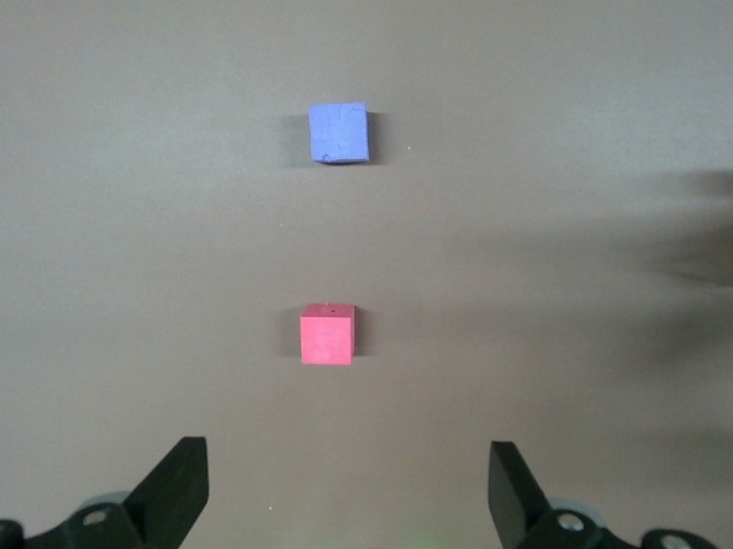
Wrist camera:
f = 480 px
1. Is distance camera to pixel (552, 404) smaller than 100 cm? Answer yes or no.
yes
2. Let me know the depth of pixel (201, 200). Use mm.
I'd say 601 mm.
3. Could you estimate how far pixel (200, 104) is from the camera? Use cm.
I'd say 58.1 cm.
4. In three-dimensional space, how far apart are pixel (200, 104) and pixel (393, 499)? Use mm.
Best guess: 579 mm.
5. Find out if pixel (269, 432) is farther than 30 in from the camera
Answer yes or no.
no
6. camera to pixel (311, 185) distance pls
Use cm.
The camera is 59.3 cm from pixel (311, 185).
